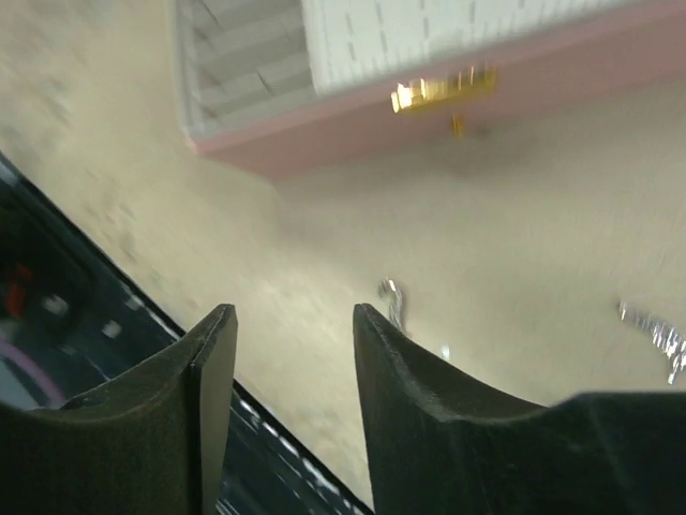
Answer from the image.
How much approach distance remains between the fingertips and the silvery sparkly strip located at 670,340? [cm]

1.8 cm.

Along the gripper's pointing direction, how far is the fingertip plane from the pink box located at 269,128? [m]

0.090 m.

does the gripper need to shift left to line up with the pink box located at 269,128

Yes.

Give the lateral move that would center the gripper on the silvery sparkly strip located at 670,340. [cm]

Right: 16.4 cm.

